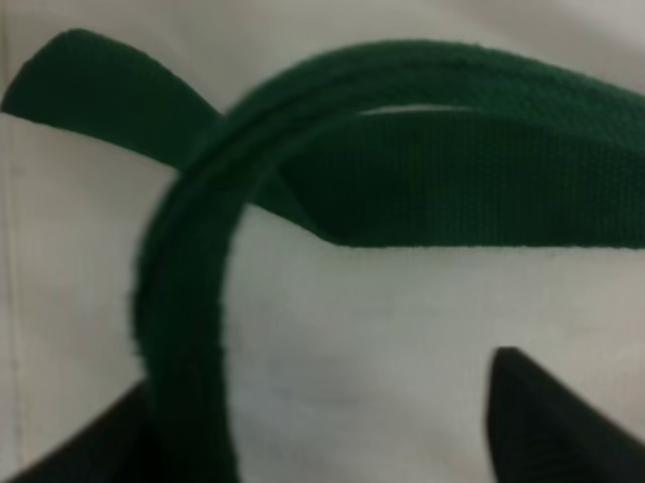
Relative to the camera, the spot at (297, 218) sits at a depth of 24.1 cm.
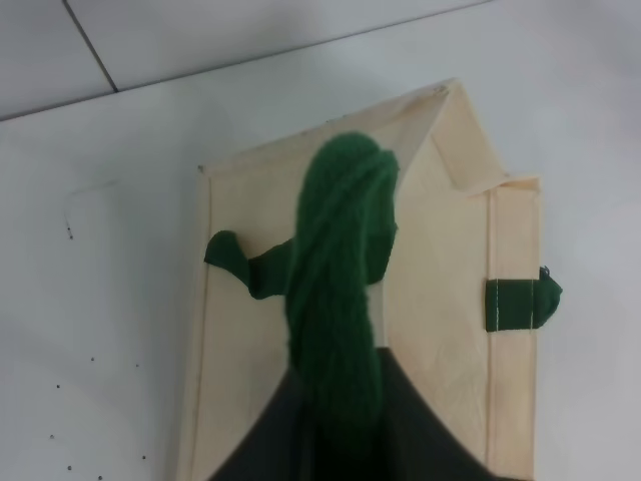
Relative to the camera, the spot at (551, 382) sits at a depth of 47.7 cm.
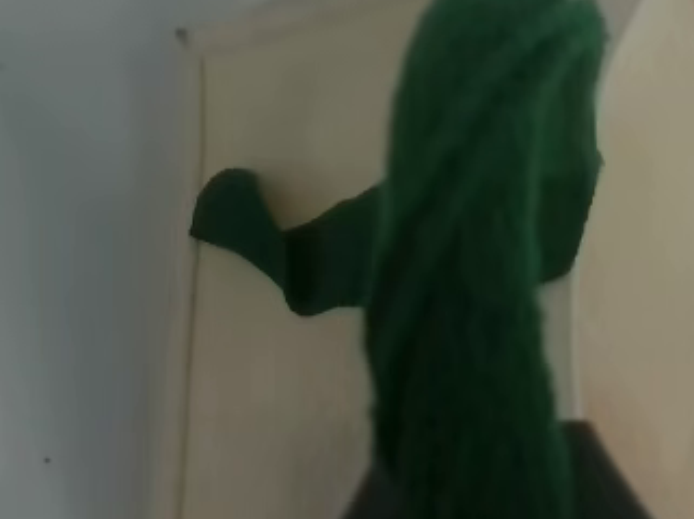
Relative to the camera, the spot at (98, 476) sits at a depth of 47.9 cm.
